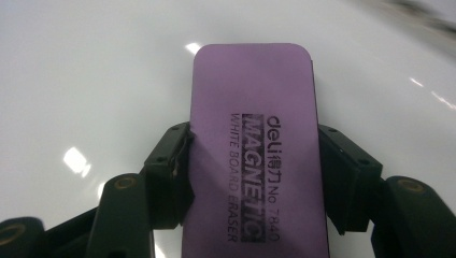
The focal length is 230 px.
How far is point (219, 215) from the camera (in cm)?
7.9
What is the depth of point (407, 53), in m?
0.137
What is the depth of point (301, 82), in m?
0.089
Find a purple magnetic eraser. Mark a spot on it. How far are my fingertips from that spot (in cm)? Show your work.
Where the fingertips would meet: at (246, 142), depth ≈ 11.2 cm
Purple magnetic eraser: at (255, 217), depth ≈ 7.8 cm
Forward = object depth − fingertip depth = 7.8 − 11.2 = -3.4 cm
Right of the fingertips ≈ 0.0 cm
Down from the fingertips ≈ 2.3 cm
Distance = √(forward² + right² + down²) = √((-3.4)² + 0.0² + 2.3²) = 4.1 cm
